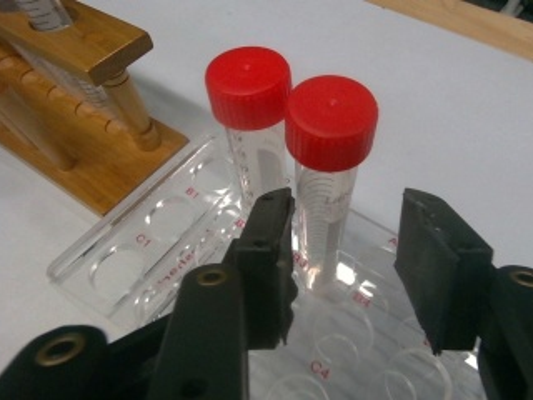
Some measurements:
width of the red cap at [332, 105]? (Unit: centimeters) From the image, the width of the red cap at [332, 105] is estimated at 1.9 cm.
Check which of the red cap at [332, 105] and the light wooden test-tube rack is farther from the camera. Of the red cap at [332, 105] and the light wooden test-tube rack, the camera is farther from the light wooden test-tube rack.
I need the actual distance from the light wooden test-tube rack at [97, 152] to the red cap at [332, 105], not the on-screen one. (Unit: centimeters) The vector from the light wooden test-tube rack at [97, 152] to the red cap at [332, 105] has a length of 19.4 cm.
